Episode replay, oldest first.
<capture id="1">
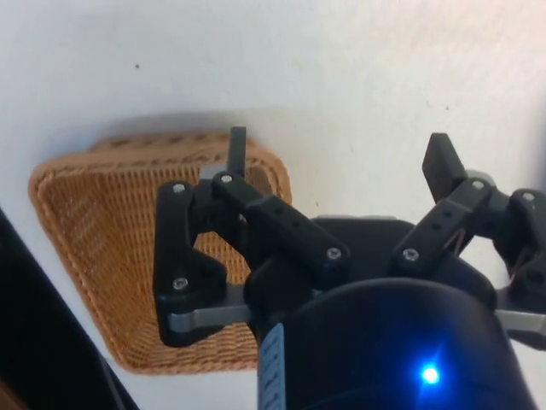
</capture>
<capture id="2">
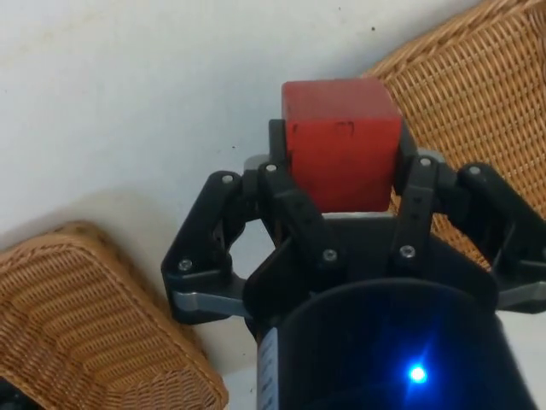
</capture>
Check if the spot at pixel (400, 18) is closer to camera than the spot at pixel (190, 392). yes
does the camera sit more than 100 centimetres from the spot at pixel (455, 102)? no
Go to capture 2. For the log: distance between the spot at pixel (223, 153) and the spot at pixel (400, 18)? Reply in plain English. The real-world distance between the spot at pixel (223, 153) and the spot at pixel (400, 18) is approximately 18.5 centimetres.
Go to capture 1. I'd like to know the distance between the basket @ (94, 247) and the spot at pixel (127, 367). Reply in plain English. The estimated distance from the spot at pixel (127, 367) to the basket @ (94, 247) is 16.1 centimetres.
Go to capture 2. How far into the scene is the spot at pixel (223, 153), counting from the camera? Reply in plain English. The camera sees the spot at pixel (223, 153) at a depth of 47.1 centimetres.
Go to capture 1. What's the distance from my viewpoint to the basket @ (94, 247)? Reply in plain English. The camera depth at the basket @ (94, 247) is 47.3 centimetres.
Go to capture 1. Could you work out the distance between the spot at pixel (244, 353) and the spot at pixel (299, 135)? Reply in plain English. Between the spot at pixel (244, 353) and the spot at pixel (299, 135), the distance is 26.4 centimetres.
